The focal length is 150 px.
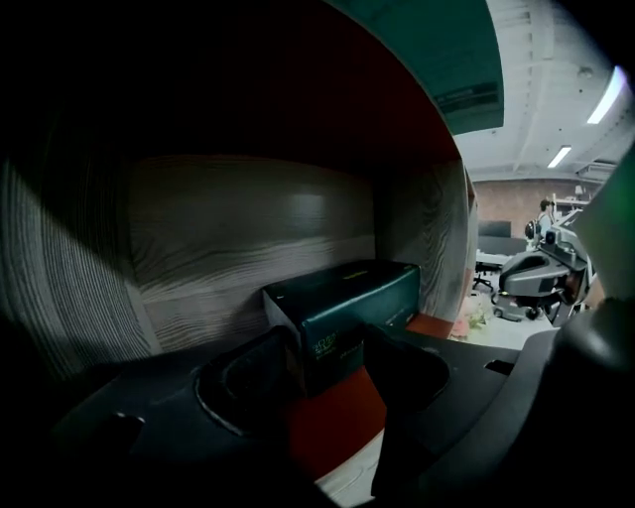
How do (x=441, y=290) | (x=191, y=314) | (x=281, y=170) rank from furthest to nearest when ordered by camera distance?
1. (x=441, y=290)
2. (x=281, y=170)
3. (x=191, y=314)

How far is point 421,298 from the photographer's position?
188 millimetres

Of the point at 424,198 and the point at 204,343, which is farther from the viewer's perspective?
the point at 424,198

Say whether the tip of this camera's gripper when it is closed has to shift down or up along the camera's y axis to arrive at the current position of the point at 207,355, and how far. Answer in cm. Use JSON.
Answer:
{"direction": "down", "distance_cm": 5.0}

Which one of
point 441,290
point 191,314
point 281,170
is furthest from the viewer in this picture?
point 441,290

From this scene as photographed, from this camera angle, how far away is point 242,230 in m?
0.126

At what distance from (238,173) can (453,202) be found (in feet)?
0.758

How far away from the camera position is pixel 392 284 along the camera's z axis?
0.417ft

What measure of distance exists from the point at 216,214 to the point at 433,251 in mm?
243

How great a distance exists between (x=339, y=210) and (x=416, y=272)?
12.2 centimetres

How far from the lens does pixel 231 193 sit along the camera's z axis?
0.116 metres

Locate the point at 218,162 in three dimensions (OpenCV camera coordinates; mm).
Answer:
(-90, -81, 106)

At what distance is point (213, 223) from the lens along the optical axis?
0.111 meters

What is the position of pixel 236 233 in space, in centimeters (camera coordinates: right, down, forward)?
(-7.5, -1.8, 12.3)

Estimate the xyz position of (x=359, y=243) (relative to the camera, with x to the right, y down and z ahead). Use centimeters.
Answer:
(5.9, -1.5, 22.0)

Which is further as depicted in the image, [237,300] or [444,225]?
[444,225]

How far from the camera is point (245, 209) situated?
0.125m

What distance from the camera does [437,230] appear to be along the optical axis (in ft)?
0.523

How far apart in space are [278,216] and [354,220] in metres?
0.112

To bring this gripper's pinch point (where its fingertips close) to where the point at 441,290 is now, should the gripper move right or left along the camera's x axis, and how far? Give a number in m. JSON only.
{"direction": "right", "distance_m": 0.150}

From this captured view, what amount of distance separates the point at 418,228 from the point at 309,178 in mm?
155

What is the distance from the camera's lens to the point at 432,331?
14.3 cm

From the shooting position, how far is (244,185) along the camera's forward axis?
0.399 feet

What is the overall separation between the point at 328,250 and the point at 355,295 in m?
0.094

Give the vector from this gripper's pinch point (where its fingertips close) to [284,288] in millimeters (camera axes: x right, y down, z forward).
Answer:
(-37, -26, 5)

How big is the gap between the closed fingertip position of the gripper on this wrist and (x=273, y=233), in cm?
9.7

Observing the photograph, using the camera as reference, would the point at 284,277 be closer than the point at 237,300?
No
